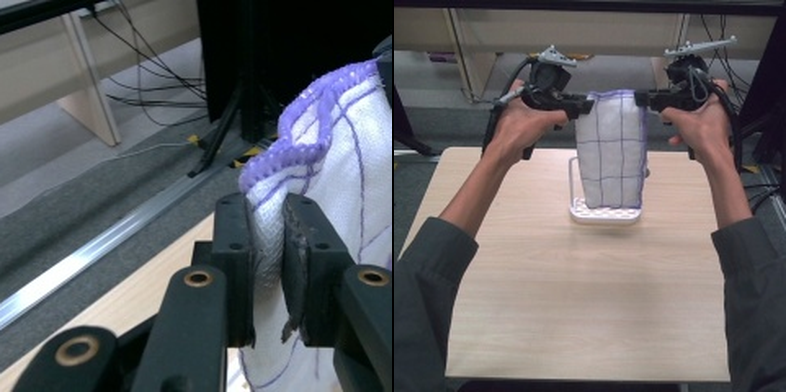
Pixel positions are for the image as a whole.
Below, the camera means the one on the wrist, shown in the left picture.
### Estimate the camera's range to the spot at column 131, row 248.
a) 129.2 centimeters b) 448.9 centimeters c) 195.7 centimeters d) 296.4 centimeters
a

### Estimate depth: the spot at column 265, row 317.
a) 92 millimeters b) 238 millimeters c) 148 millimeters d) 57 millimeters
a

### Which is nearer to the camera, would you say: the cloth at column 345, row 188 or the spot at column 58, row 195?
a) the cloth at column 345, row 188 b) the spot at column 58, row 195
a

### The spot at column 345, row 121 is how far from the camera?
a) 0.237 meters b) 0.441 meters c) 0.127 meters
c

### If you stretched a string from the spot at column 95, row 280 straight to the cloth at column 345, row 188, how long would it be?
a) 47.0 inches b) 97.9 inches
a

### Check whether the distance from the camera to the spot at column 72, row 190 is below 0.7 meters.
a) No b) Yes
a

